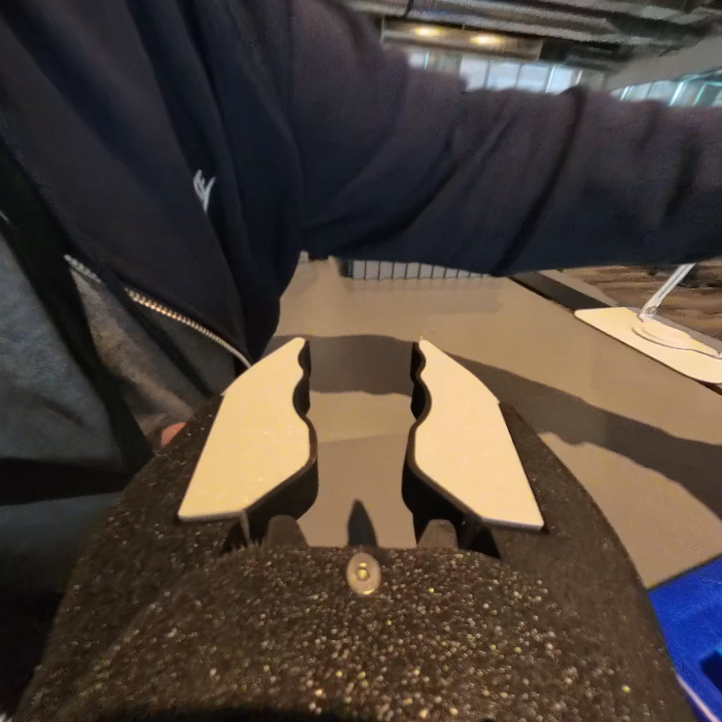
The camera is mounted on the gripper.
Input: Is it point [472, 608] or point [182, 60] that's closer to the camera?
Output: Point [472, 608].
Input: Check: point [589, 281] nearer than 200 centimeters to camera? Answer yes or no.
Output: No.
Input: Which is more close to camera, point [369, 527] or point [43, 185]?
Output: Point [43, 185].
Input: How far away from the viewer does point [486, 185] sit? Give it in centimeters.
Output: Around 21.7 centimeters.
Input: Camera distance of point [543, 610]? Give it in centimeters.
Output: Around 4.7 centimeters.
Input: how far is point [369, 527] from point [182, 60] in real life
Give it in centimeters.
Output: Around 30.3 centimeters.
